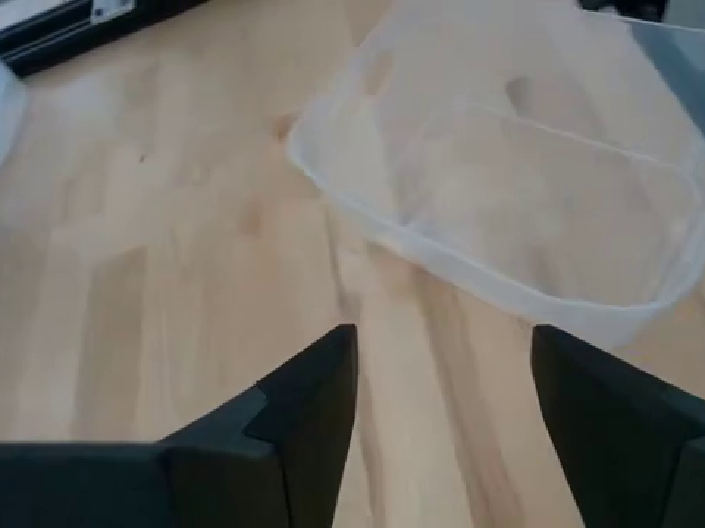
Q: From this vantage point, how far off is point (x=442, y=352) (cm)?
A: 25.6 centimeters, roughly.
Q: how far is point (x=469, y=153) from point (x=442, y=352) in real life
Give it in cm.
A: Roughly 13.6 centimeters in a straight line.
Q: Point (x=221, y=24) — depth (cm)?
A: About 47.8 centimeters from the camera.
Q: Say the depth of point (x=391, y=160). Give it in cm.
A: 32.8 centimeters.
Q: What distance is point (x=444, y=324) from the camera at (cm)?
A: Somewhere near 26.3 centimeters.
Q: Has point (x=674, y=141) got more than 20 centimeters of space between it and the camera?
A: Yes
